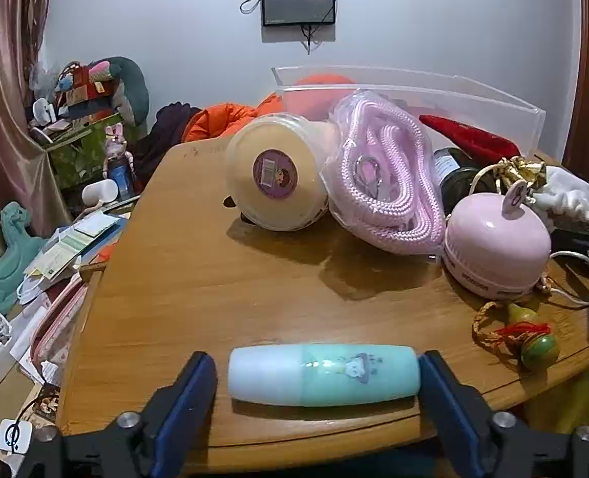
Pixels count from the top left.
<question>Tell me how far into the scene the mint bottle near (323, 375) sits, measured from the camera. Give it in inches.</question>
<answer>I'd say 3.8 in.</answer>
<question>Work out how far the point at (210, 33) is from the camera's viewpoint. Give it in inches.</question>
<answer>59.4 in.</answer>
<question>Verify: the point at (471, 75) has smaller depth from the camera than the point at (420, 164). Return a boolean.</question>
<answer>False</answer>
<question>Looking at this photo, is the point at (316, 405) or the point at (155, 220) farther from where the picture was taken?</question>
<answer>Probably the point at (155, 220).</answer>
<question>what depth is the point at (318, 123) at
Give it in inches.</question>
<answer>6.7 in or so.</answer>
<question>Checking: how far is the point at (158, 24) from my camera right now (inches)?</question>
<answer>The camera is 56.3 in from the point at (158, 24).</answer>
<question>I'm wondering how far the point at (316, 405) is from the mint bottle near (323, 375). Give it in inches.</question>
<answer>Somewhere around 0.5 in.</answer>
